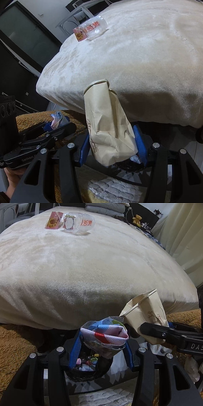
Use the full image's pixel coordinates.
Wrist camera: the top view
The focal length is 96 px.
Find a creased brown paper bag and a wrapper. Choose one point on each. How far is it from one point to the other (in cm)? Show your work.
Creased brown paper bag: at (107, 125), depth: about 8.8 cm
Wrapper: at (57, 120), depth: about 13.2 cm
Offset in the image plane: about 8.2 cm
Depth offset = 13.2 - 8.8 = 4.4 cm
Total distance = sqrt(offset in the image plane^2 + depth offset^2) = sqrt(8.2^2 + 4.4^2) = 9.3 cm
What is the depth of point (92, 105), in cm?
9.2
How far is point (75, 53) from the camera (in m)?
0.246
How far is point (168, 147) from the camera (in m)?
0.419
